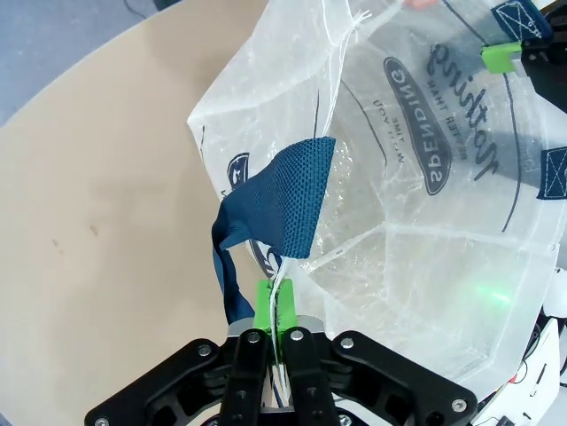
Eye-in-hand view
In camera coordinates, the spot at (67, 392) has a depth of 333 mm.
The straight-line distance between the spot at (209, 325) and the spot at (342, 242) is 198 mm.
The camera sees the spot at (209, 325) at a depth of 382 mm.
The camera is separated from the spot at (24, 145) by 295 mm.
